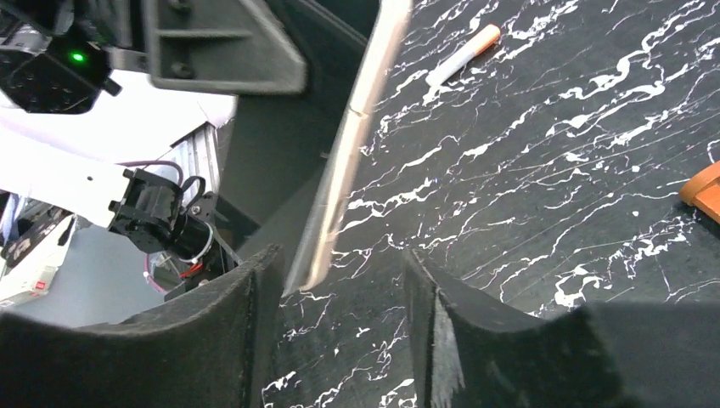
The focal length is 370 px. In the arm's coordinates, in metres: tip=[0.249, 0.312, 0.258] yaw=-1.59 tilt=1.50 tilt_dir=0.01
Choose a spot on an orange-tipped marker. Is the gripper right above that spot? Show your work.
Orange-tipped marker: pixel (463, 53)
Where the gripper would land: (462, 367)
Error right in the image ~ 0.075 m
Error up in the image ~ 0.392 m
Image right, in the arm's axes = (cos(yaw), sin(yaw)) = (cos(-1.59), sin(-1.59)) = (-0.019, -1.000)
Image up, in the arm's axes = (-sin(yaw), cos(yaw)) = (1.000, -0.019)
Move = error right * image right + error up * image up = 0.075 * (-0.019, -1.000) + 0.392 * (1.000, -0.019) = (0.391, -0.082) m
Target = tip + move = (0.249, 0.312) + (0.391, -0.082) = (0.640, 0.230) m
Length of the move = sqrt(0.391**2 + (-0.082)**2) = 0.400 m
Lined up (within 0.02 m)? 0.400 >= 0.02, so no
